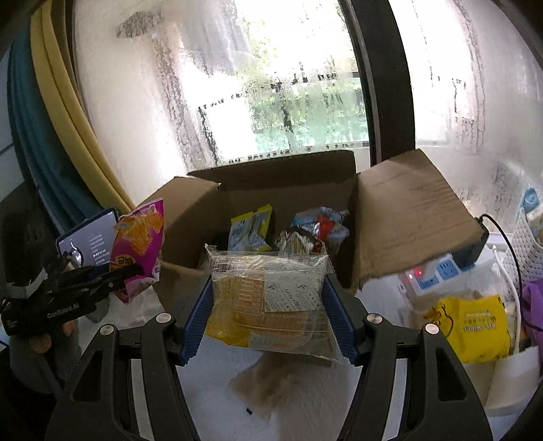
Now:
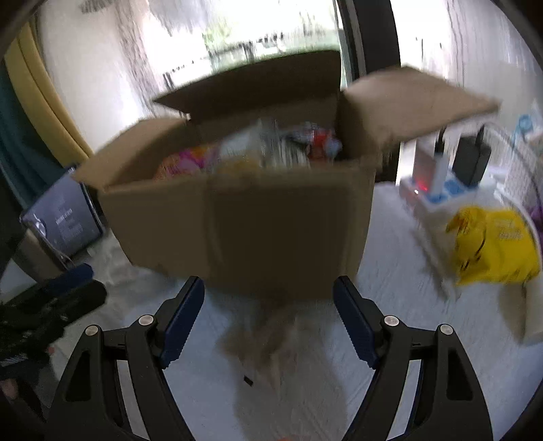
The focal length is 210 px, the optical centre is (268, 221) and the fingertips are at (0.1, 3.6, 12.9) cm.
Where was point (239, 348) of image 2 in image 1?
[246, 388]
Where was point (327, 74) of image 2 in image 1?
[343, 166]
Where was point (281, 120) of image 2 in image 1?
[301, 197]
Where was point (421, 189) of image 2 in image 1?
[415, 273]
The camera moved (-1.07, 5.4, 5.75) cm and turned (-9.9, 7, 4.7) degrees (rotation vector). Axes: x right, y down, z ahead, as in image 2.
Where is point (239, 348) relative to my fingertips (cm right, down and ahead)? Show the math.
Same point in image 1: (246, 388)
Lens distortion: too large to triangulate
Depth ≈ 16.2 cm
Right of the camera ≈ -2.6 cm
Down from the camera ≈ 11.4 cm
From the fingertips = (right, down, depth) − fingertips = (-2.6, 11.4, 16.2) − (0.1, 3.6, 12.9) = (-2.7, 7.8, 3.3) cm
Between the fingers? no
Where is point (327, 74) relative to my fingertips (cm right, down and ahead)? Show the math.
Same point in image 1: (343, 166)
Lens distortion: too large to triangulate
Depth ≈ 20.7 cm
Right of the camera ≈ 7.4 cm
Down from the camera ≈ -18.5 cm
From the fingertips = (right, down, depth) − fingertips = (7.4, -18.5, 20.7) − (0.1, 3.6, 12.9) = (7.3, -22.1, 7.8) cm
Between the fingers? no
